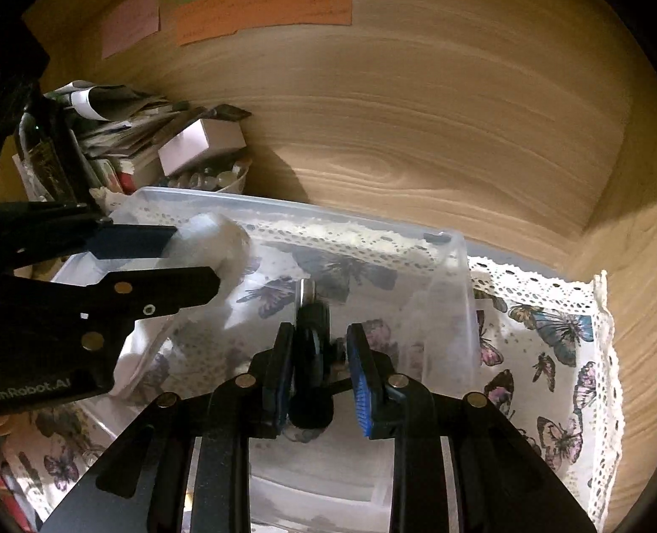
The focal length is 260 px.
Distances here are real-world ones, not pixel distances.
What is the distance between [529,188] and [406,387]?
0.875 ft

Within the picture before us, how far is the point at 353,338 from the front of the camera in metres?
0.11

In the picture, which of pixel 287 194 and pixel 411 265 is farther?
pixel 287 194

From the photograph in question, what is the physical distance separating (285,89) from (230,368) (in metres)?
0.26

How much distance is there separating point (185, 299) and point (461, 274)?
5.27 inches

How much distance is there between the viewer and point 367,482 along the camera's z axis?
0.361ft

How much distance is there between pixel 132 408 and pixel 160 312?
0.365ft

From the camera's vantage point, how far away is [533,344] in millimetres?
168

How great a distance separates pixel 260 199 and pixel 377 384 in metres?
0.14

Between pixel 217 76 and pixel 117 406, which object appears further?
pixel 217 76

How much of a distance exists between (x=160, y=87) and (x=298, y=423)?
395 millimetres

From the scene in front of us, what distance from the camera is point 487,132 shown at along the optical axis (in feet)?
0.63

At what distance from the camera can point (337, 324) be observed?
0.608ft

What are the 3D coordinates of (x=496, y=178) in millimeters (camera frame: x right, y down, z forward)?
(177, -93, 221)

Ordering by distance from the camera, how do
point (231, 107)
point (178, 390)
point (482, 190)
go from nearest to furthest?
point (178, 390), point (231, 107), point (482, 190)

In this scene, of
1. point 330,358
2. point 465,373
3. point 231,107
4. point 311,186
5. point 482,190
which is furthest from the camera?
point 311,186

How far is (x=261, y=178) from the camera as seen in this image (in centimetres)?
30.3

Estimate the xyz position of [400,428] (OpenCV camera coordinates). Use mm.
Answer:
(21, 45, 61)

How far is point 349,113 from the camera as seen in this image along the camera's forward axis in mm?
225

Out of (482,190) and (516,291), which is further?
(482,190)

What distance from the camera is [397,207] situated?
28.4 centimetres

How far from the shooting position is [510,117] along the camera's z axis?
0.17 metres

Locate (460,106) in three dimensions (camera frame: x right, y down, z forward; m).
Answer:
(0.124, -0.148, 0.186)
